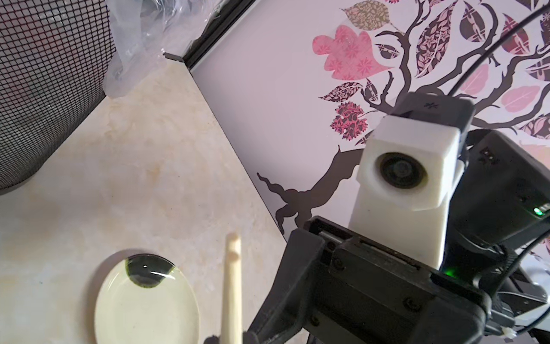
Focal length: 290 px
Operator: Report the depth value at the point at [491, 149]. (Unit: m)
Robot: 0.208
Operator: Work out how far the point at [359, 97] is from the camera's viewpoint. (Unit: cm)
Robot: 77.6
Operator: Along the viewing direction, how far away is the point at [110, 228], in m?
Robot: 0.350
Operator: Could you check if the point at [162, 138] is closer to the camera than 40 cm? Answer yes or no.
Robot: No.
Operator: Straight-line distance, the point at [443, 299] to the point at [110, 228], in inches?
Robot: 14.1
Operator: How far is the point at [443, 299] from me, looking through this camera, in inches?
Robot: 6.1
